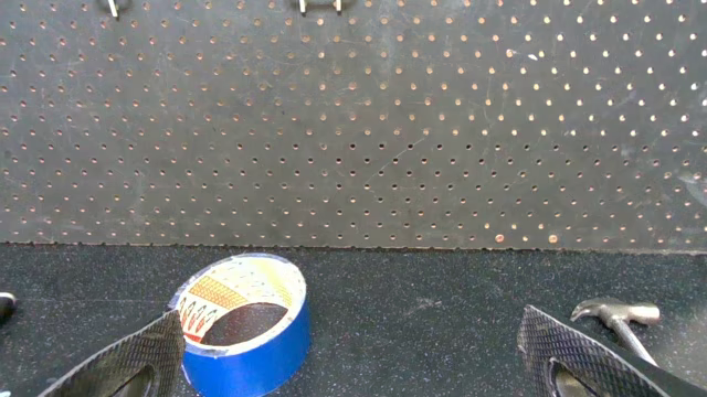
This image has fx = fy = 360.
If this photo were rotated a quarter turn counterclockwise, would the tape roll @ (244,320) end up below or above the hammer @ (616,314)?
below
Which side of the image centre has room free of the hammer @ (616,314), left or right?
left
